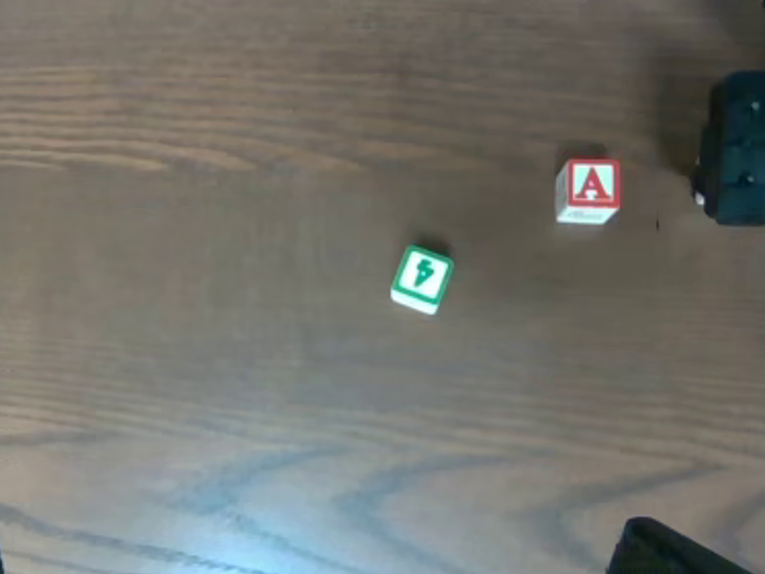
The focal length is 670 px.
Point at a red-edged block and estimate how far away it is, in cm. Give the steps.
Pixel: (590, 195)
Endpoints: (557, 192), (620, 192)
Span in pixels = 620 − 557 = 63 px
Real span ≈ 3.5 cm
Distance = focal length × real span / span in pixels = 670 × 3.5 / 63 = 37.2 cm
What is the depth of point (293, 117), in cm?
45.2
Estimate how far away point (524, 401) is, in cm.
40.1
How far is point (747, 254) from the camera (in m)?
0.40
